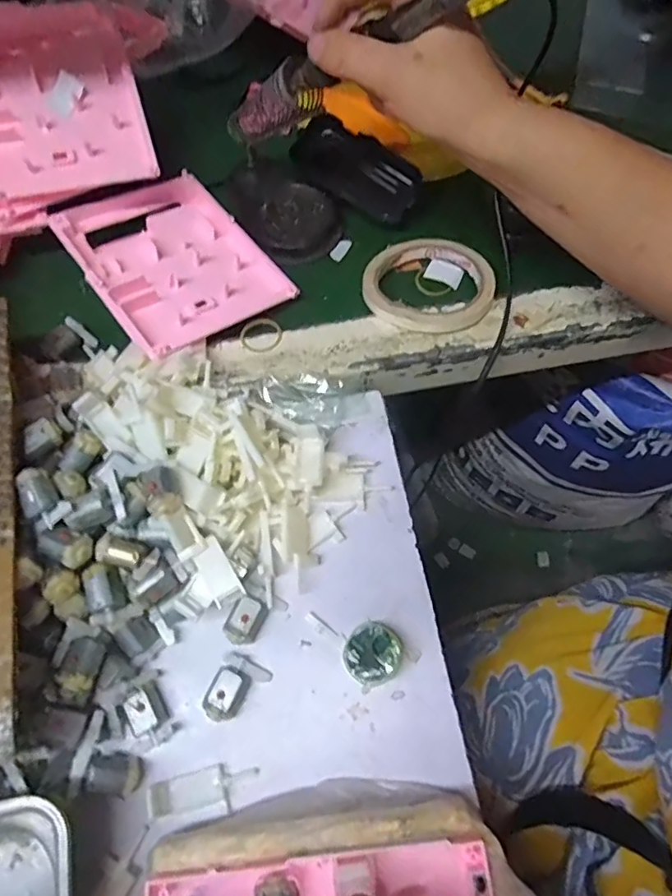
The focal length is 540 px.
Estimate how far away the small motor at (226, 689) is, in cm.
31.6
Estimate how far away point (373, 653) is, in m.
0.313
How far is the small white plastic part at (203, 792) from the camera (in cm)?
30.0
